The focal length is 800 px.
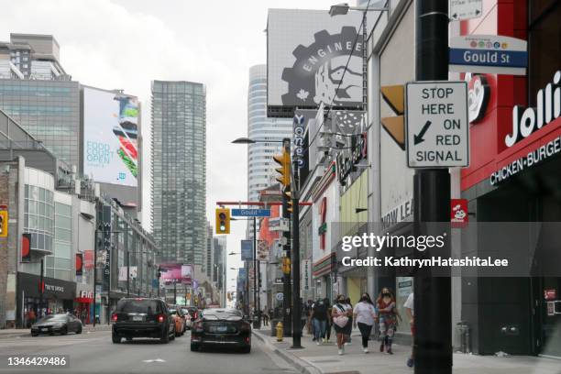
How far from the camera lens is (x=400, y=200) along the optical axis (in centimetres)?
2652

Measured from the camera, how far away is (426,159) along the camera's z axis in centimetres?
701

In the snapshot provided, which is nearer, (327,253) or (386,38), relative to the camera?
(386,38)

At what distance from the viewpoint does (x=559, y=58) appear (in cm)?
1562

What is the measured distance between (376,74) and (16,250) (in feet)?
155

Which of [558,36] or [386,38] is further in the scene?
[386,38]

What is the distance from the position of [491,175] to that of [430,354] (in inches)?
410

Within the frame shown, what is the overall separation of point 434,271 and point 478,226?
11652 mm

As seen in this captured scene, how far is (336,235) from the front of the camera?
1713 inches

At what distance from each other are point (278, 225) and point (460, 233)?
11.2 metres

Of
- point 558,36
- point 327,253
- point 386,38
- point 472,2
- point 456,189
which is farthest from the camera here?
point 327,253

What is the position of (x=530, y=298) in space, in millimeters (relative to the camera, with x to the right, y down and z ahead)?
(5544, 2472, 17781)

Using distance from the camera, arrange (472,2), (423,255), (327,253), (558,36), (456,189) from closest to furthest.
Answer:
(423,255) < (472,2) < (558,36) < (456,189) < (327,253)

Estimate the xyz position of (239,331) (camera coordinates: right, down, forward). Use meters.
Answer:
(-1.22, 4.33, 24.03)

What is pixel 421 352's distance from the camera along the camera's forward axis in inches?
271

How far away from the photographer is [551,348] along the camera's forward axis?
54.9 feet

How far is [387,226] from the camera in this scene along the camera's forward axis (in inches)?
1123

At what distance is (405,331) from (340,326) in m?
5.74

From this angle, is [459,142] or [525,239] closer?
[459,142]

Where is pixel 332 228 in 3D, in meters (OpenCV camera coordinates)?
(2.95, 2.37, 45.56)

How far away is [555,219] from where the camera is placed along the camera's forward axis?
16.5m

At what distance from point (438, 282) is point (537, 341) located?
11.6 metres

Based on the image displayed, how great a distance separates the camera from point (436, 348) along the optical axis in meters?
6.83
